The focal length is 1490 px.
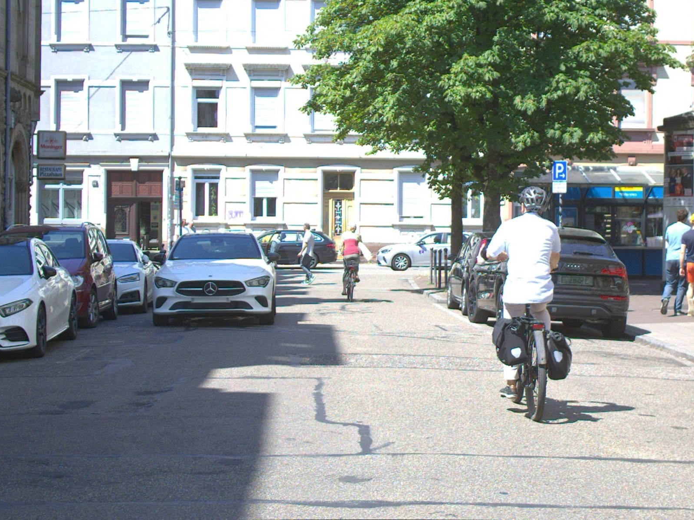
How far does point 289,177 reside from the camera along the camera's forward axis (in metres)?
60.7

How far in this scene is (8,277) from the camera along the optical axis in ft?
57.9

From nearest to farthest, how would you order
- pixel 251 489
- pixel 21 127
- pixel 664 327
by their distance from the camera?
pixel 251 489, pixel 664 327, pixel 21 127

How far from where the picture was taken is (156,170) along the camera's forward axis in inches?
2383

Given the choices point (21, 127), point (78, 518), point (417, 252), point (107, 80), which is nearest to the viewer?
point (78, 518)

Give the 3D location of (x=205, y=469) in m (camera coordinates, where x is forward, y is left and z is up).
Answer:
(9.37, 0.89, -1.31)

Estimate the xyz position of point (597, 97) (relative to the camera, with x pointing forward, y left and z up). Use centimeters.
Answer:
(3160, -534, 344)

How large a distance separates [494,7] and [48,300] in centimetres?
1678

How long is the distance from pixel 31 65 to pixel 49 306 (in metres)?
24.2

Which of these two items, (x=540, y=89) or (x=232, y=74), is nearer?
(x=540, y=89)

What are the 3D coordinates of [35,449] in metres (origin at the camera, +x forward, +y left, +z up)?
(10.15, 2.12, -1.28)

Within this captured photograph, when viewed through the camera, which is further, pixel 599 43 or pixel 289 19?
pixel 289 19

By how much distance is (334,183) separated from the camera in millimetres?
60565

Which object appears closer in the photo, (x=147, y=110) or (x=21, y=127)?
(x=21, y=127)

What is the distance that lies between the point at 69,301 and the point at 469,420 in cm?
844

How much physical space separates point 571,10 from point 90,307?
14.6 m

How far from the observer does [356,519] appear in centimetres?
765

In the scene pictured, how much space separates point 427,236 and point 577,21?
2872 cm

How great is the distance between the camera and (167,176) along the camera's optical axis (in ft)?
199

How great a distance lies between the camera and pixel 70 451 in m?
10.1

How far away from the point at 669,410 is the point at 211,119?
49031mm

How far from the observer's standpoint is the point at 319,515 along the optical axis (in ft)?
25.3

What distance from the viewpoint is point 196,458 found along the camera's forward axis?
32.1ft
